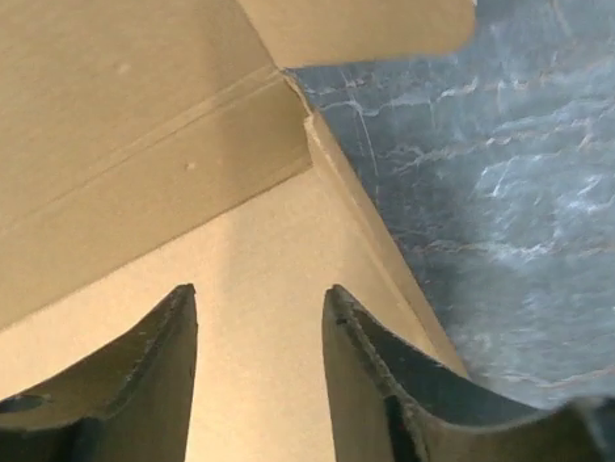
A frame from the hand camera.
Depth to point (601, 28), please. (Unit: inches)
8.2 inches

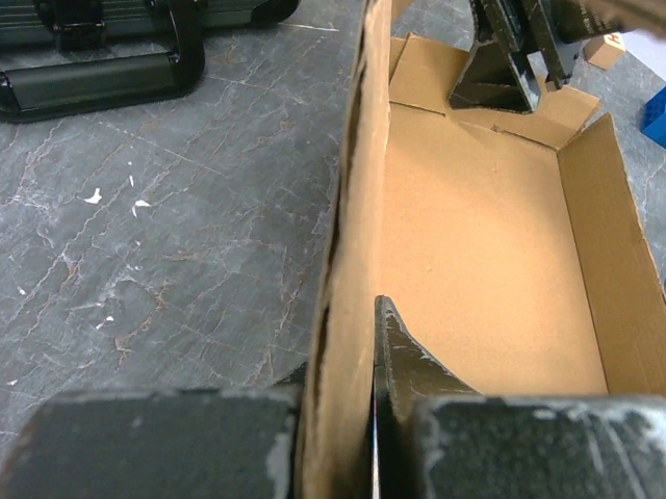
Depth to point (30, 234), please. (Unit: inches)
10.1 inches

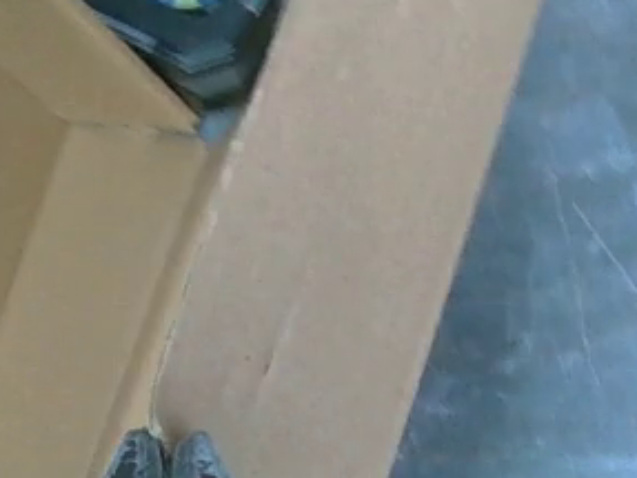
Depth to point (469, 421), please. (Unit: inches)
12.9 inches

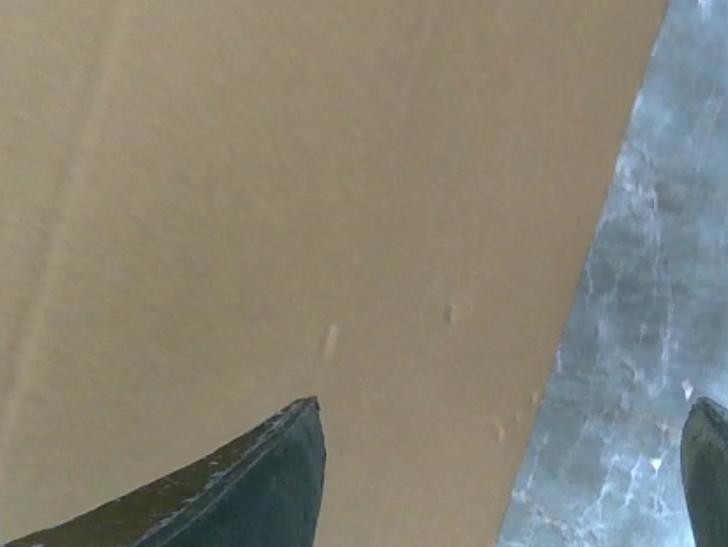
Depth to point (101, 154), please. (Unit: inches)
5.6 inches

